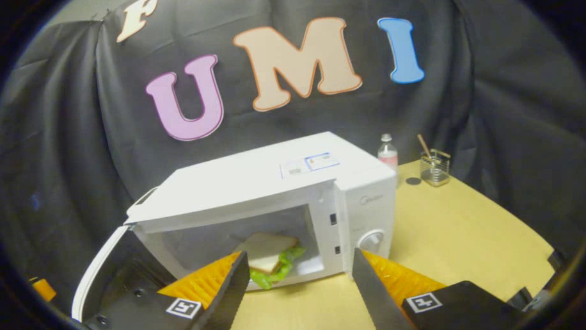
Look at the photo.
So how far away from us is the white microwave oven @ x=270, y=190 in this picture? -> 25.6 centimetres
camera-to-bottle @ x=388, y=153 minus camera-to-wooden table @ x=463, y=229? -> 22.8 centimetres
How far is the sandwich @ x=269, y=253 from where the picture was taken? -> 34.1 centimetres
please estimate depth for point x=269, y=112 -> 61.9 centimetres
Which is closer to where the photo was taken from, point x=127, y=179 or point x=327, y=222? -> point x=327, y=222
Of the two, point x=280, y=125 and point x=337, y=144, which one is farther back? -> point x=280, y=125
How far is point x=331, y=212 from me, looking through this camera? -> 27.5 centimetres
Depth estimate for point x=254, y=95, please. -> 59.2 centimetres
